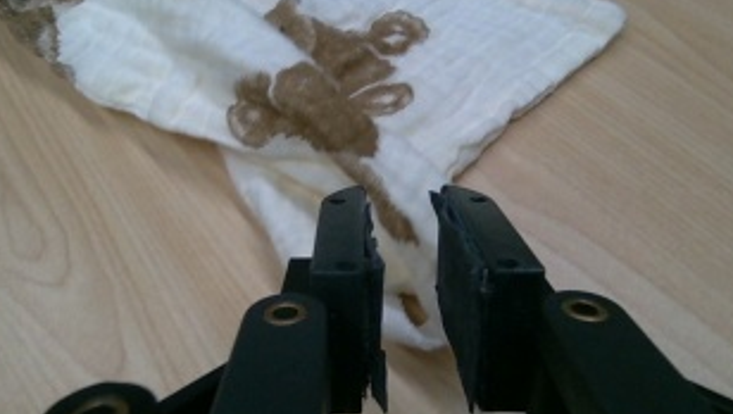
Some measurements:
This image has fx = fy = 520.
**Question:** Which lies at a shorter distance from the camera: point column 291, row 96 or point column 493, row 262?
**Answer:** Point column 493, row 262 is closer.

**Question:** how far point column 493, row 262 from point column 105, row 329
A rough figure will do.
**Answer:** The distance is about 12cm.

**Question:** Is point column 141, row 167 nearer than 7cm to the camera or not? (Y/N)
**Answer:** N.

**Question:** Check whether the distance from the camera to point column 436, row 360 is below 20cm. (Y/N)
**Answer:** Y.

**Question:** Now find how far point column 141, row 167 is from point column 436, row 360. A rough figure will do.
**Answer:** Around 12cm.

**Question:** How far apart are point column 22, row 189 and point column 291, row 96 in real space, point to point? A rough figure will do.
**Answer:** About 10cm apart.

**Question:** Depth to point column 105, row 329, please. A rough figure will do.
**Answer:** Somewhere near 15cm.

**Question:** How far into the scene is point column 22, row 189, counting from the camera? A rough figure will do.
**Answer:** Somewhere near 17cm.

